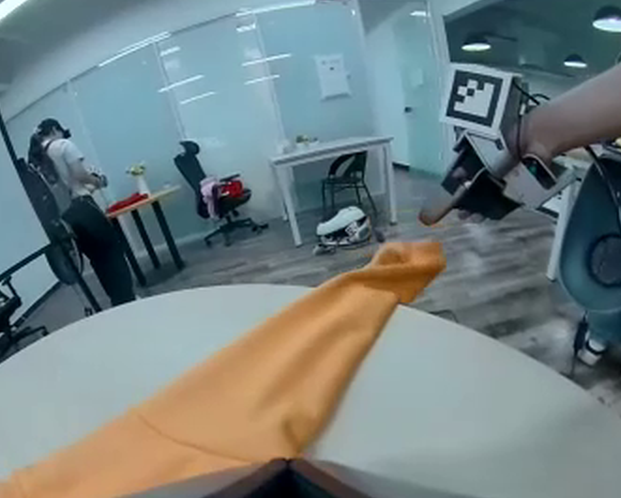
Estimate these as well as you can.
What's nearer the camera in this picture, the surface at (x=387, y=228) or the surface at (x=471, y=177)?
the surface at (x=471, y=177)

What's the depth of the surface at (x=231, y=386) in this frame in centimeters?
approx. 20.6 centimetres

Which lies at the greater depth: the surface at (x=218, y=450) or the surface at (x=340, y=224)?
the surface at (x=340, y=224)

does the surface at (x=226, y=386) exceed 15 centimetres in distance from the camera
yes

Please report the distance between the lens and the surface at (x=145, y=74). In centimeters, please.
approx. 277.3 centimetres

